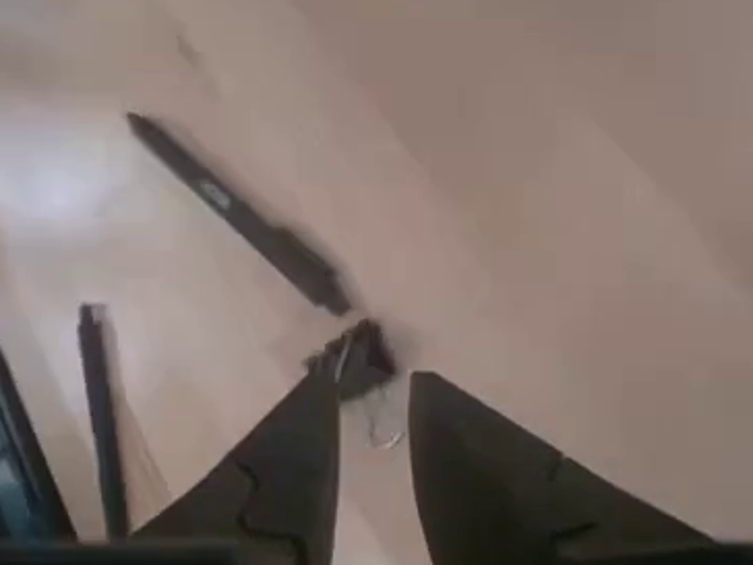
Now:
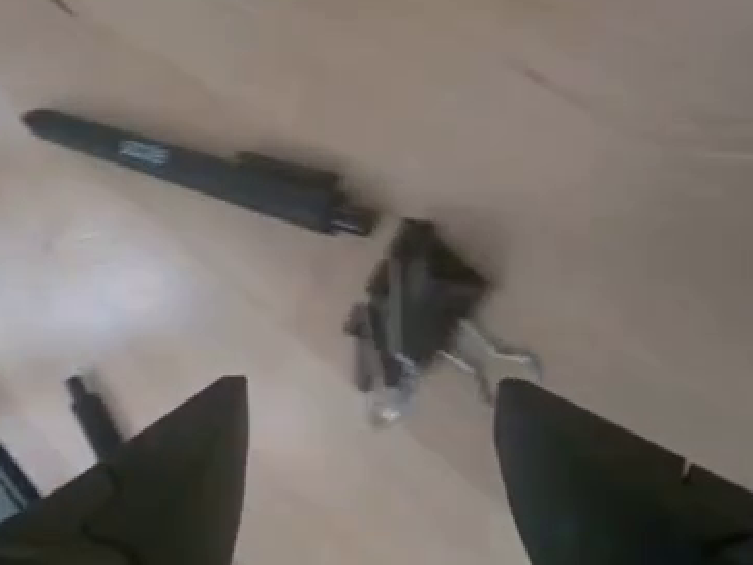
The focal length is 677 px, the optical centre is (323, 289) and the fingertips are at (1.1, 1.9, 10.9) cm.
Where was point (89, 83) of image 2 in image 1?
[185, 115]
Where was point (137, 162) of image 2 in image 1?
[206, 197]
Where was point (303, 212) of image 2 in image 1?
[304, 282]
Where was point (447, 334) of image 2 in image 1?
[363, 392]
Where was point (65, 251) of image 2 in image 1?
[114, 213]
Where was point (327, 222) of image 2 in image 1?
[318, 299]
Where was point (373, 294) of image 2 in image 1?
[329, 350]
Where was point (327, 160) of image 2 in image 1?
[333, 259]
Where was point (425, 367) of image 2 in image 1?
[342, 405]
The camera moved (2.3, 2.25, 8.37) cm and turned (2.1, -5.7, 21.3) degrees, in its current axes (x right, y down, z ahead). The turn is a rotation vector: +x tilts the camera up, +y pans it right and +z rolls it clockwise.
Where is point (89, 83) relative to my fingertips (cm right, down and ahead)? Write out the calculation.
Same point in image 1: (185, 115)
Lens distortion: small
With the camera's turn undone = (185, 115) rotated by (-2.1, 5.7, -21.3) degrees = (206, 192)
Parallax in x = 206 - 89 = 117 px
Pixels from centre = 206 - 323 = -117 px
Depth = (focal length * move right - pixels from centre * move ahead) / parallax = (677 * 2.3 - (-117) * 8.37) / 117 = (1557.1 - (-979.29)) / 117 = 2536.39 / 117 = 21.7 cm
Right of the camera = (x - centre x) * depth / focal length = (89 - 323) * 21.7 / 677 = -7.5 cm
Down from the camera = (y - centre y) * depth / focal length = (83 - 289) * 21.7 / 677 = -6.6 cm
Offset = (right, down, depth) - fingertips = (-7.5, -6.6, 21.7) - (1.1, 1.9, 10.9) = (-8.6, -8.5, 10.8) cm
Between the fingers? no
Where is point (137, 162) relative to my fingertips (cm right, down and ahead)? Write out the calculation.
Same point in image 1: (206, 197)
Lens distortion: small
With the camera's turn undone = (206, 197) rotated by (-2.1, 5.7, -21.3) degrees = (253, 258)
Parallax in x = 253 - 137 = 116 px
Pixels from centre = 253 - 323 = -70 px
Depth = (focal length * move right - pixels from centre * move ahead) / parallax = (677 * 2.3 - (-70) * 8.37) / 116 = (1557.1 - (-585.9)) / 116 = 2143 / 116 = 18.5 cm
Right of the camera = (x - centre x) * depth / focal length = (137 - 323) * 18.5 / 677 = -5.1 cm
Down from the camera = (y - centre y) * depth / focal length = (162 - 289) * 18.5 / 677 = -3.5 cm
Offset = (right, down, depth) - fingertips = (-5.1, -3.5, 18.5) - (1.1, 1.9, 10.9) = (-6.2, -5.4, 7.6) cm
Between the fingers? no
